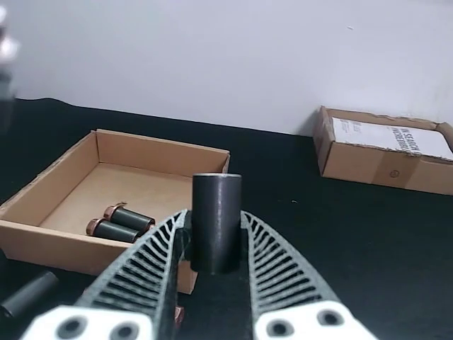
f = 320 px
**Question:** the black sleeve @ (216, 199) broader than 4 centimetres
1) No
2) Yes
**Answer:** 1

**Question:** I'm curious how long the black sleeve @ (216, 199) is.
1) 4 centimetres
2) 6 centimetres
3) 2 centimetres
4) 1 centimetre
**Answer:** 1

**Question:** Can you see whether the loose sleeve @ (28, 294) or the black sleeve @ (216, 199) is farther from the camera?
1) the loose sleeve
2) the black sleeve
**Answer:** 1

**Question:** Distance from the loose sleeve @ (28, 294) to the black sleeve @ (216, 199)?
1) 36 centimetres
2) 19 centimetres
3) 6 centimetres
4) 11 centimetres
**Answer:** 2

